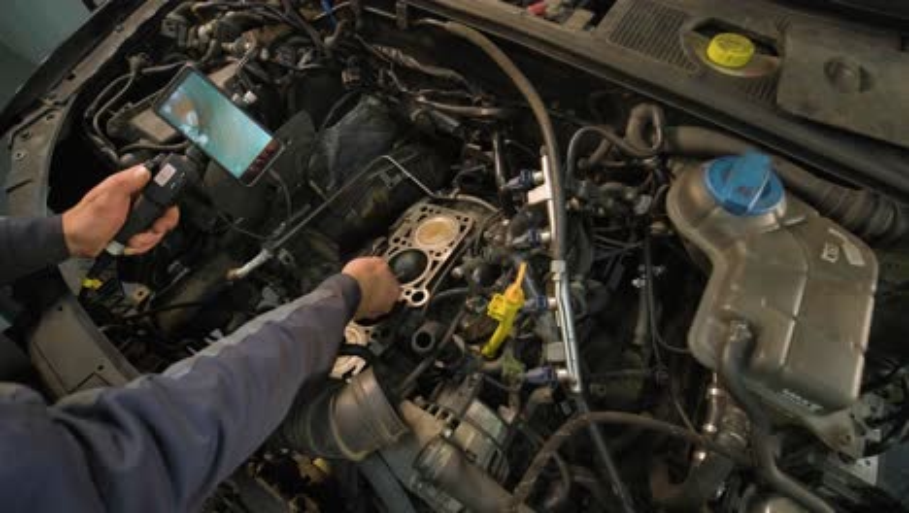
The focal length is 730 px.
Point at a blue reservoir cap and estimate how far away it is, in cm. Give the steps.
Location: (744, 183)
Opposite edges: (704, 173), (781, 193)
Size in the image = sqrt((781 - 704)**2 + (193 - 173)**2) = 80 px
True size ~ 7.0 cm
Depth = focal length * true size / size in the image = 730 * 7.0 / 80 = 63.9 cm
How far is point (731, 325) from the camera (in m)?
0.606
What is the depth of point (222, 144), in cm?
85.4
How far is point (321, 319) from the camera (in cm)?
72.3
